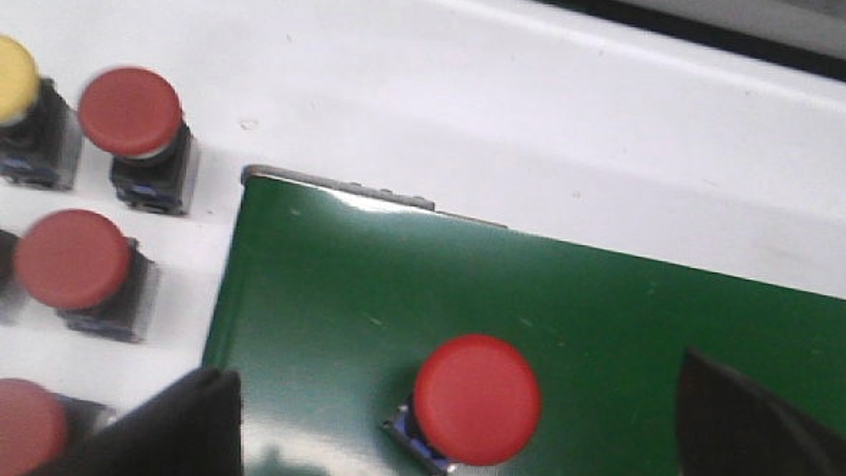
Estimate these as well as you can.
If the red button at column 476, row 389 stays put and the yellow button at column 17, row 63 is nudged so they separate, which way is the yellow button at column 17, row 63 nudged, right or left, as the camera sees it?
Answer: Left.
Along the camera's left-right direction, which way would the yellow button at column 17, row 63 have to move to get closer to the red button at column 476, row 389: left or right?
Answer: Right.
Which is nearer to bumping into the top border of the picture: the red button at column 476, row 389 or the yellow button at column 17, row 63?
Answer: The yellow button.
